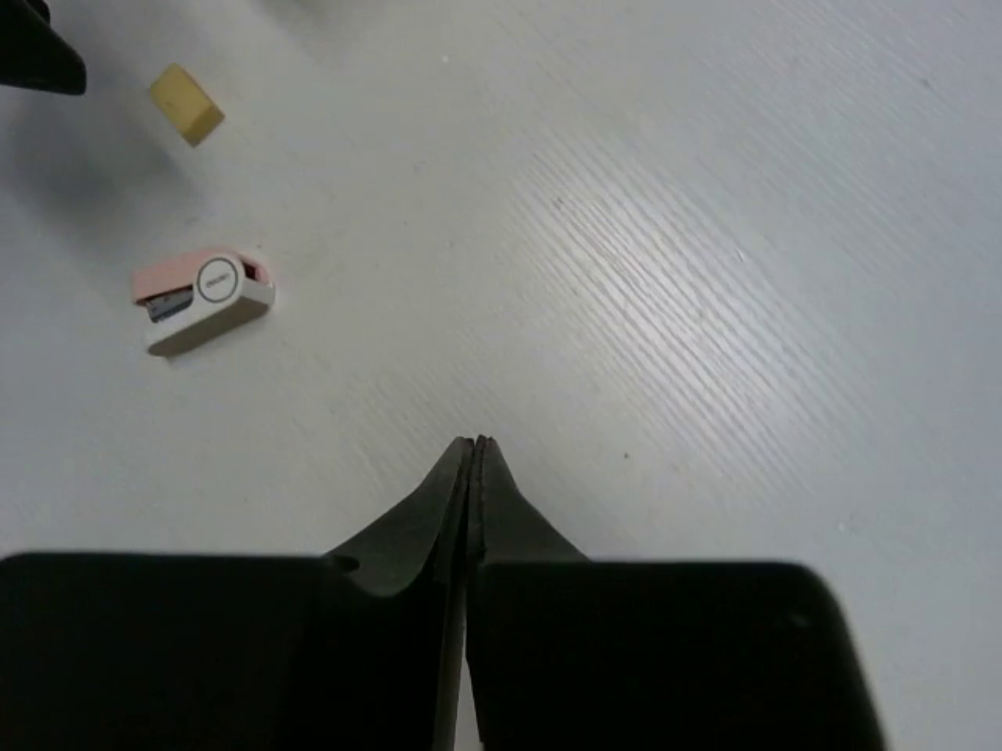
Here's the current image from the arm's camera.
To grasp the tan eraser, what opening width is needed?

0.9 inches

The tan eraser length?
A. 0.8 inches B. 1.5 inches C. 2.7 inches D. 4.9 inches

B

